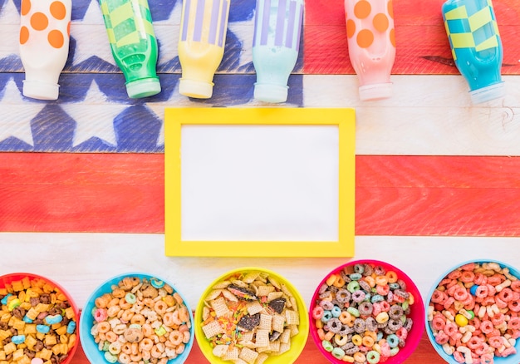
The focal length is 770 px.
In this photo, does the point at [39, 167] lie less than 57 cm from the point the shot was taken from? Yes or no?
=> No.
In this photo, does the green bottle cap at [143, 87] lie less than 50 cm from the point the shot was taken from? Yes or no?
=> No.
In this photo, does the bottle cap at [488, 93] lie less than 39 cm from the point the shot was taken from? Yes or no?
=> No.
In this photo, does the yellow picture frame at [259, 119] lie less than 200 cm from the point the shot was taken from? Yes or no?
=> Yes.
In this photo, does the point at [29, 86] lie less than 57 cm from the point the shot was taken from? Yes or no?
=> No.
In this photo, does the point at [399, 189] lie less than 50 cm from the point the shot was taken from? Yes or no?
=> No.
